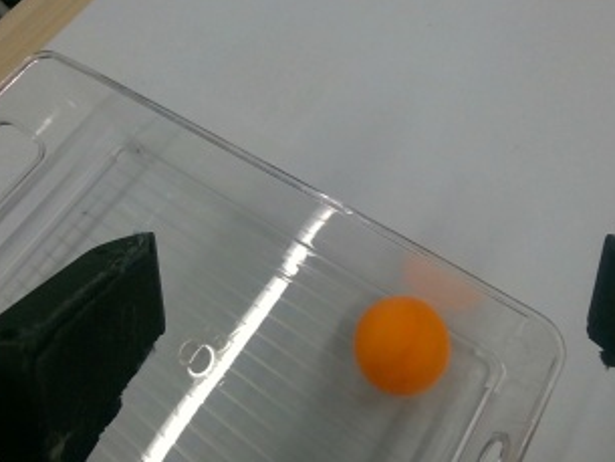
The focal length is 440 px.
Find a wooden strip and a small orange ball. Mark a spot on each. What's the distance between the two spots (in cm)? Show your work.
Wooden strip: at (43, 13), depth ≈ 36.4 cm
Small orange ball: at (400, 335), depth ≈ 17.1 cm
Difference in the image plane ≈ 34.8 cm
Depth difference = 36.4 − 17.1 = 19.3 cm
Total distance = √(difference in the image plane² + depth difference²) = √(34.8² + 19.3²) = 39.8 cm
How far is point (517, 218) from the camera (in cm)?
22.8
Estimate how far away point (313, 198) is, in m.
0.25
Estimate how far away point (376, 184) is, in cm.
24.6
